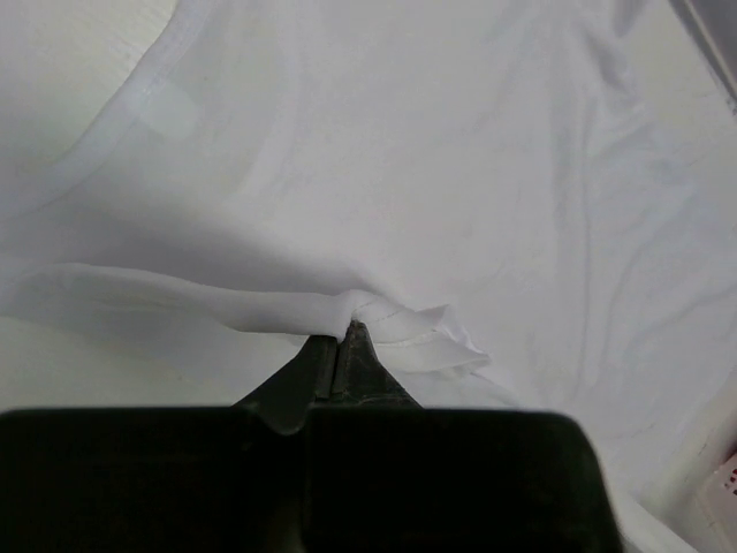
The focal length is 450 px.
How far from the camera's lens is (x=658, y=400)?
43.4 cm

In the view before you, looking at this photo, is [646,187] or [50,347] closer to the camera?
[50,347]

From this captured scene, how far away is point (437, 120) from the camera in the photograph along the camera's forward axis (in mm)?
284

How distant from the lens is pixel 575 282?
0.36 metres

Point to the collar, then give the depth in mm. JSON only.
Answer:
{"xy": [127, 127], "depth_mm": 229}

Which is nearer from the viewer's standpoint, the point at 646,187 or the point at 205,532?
the point at 205,532

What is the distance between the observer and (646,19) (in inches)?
12.56

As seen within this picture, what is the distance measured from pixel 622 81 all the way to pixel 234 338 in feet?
1.07

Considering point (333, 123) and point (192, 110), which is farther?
point (333, 123)

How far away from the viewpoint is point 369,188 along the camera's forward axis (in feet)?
0.92

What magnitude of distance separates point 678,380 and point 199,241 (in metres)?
0.46

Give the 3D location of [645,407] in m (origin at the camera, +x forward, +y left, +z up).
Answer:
(0.430, -0.275, -0.122)

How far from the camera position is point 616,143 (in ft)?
1.11

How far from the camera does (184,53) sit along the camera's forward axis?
0.751ft

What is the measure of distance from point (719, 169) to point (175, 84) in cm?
43.1

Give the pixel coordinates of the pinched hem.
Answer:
(392,323)

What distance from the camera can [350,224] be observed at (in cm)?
28.3

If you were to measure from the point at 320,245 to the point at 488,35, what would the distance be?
169 millimetres

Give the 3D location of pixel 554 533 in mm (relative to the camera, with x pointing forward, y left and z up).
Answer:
(29, -13, -16)
